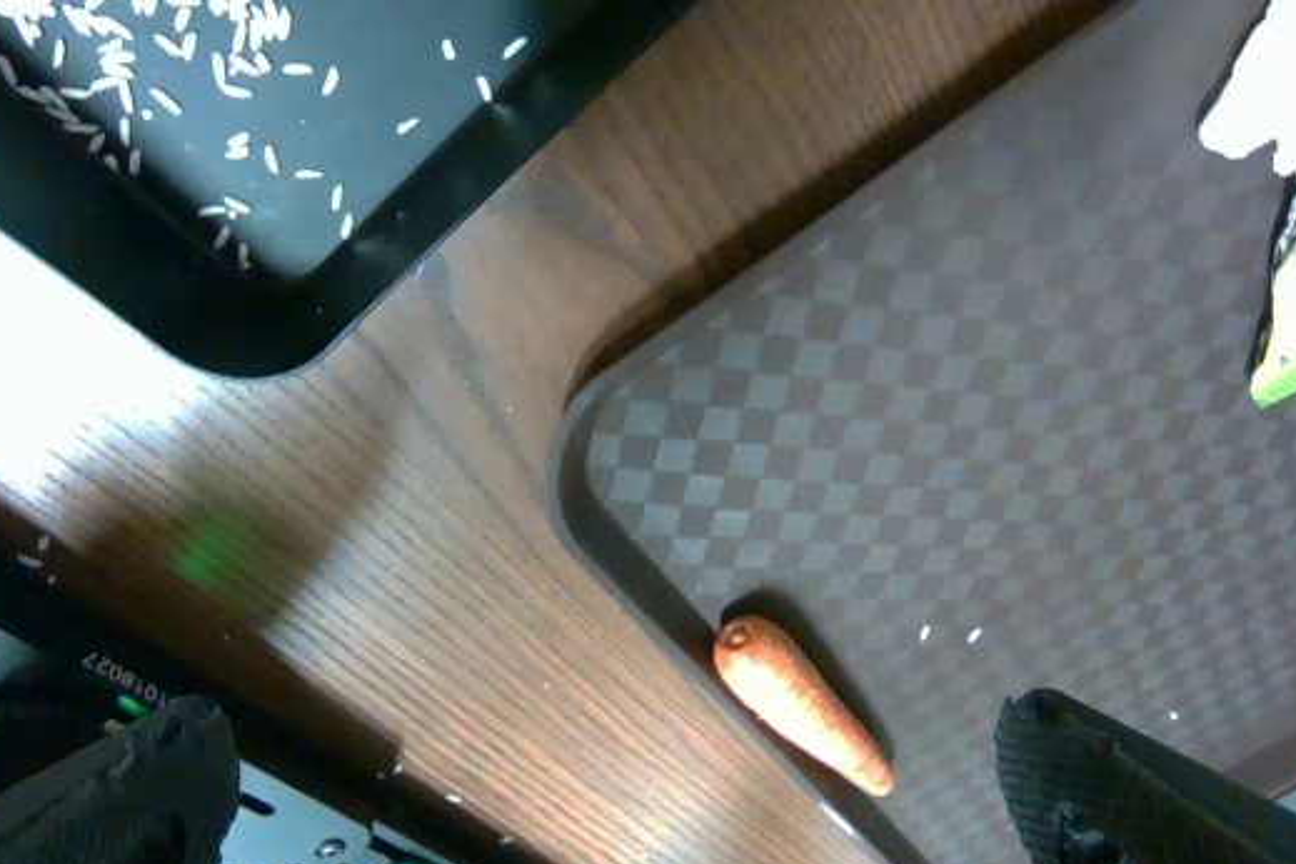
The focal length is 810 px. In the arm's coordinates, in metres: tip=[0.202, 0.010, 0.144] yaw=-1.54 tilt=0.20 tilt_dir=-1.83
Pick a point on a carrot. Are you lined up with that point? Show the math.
Carrot: at (772, 677)
Spot straight below the gripper: (502, 303)
Error right in the picture ≈ 0.086 m
Error up in the picture ≈ -0.134 m
Picture right, in the arm's axes = (cos(yaw), sin(yaw)) = (cos(-1.54), sin(-1.54)) = (0.031, -1.000)
Picture up, in the arm's axes = (-sin(yaw), cos(yaw)) = (1.000, 0.031)
Move = error right · picture right + error up · picture up = 0.086 · (0.031, -1.000) + (-0.134) · (1.000, 0.031) = (-0.131, -0.090) m
Target = tip + move = (0.202, 0.010) + (-0.131, -0.090) = (0.071, -0.080) m
Distance to move = √((-0.131)² + (-0.090)²) = 0.159 m
Lined up (within 0.02 m)? 0.159 ≥ 0.02, so no
